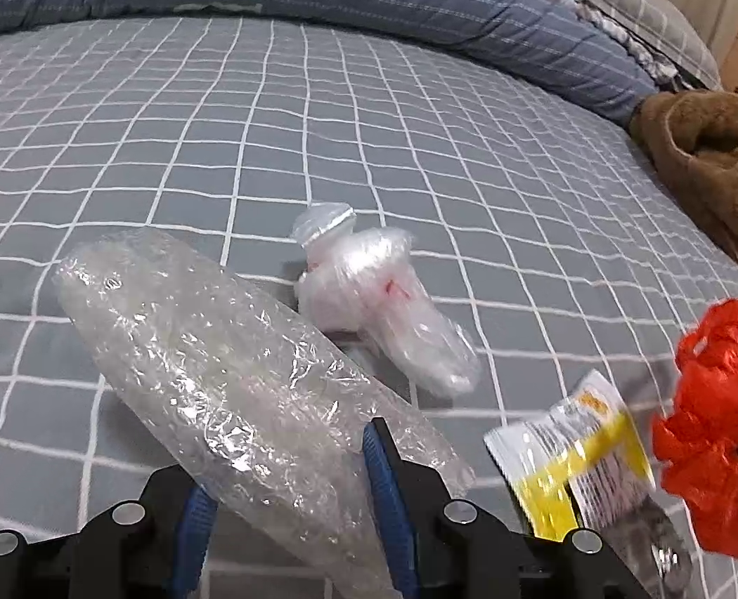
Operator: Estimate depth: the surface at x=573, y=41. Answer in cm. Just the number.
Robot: 63.4
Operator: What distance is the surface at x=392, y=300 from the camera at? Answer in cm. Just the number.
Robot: 18.2
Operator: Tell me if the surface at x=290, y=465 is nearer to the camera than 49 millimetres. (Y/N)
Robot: N.
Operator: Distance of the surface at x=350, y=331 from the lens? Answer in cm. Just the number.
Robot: 20.0
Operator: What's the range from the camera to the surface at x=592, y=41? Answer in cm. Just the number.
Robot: 64.6
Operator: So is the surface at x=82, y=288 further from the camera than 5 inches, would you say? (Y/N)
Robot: N.
